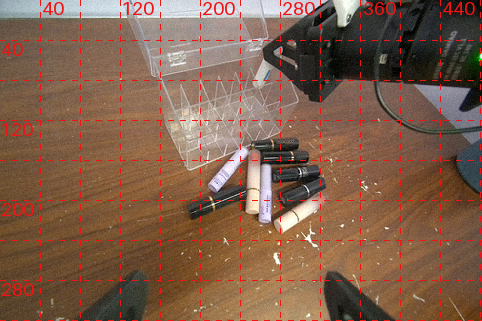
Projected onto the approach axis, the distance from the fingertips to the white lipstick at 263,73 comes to 248 mm.
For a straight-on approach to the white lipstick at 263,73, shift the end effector 45 mm right and 83 mm up.
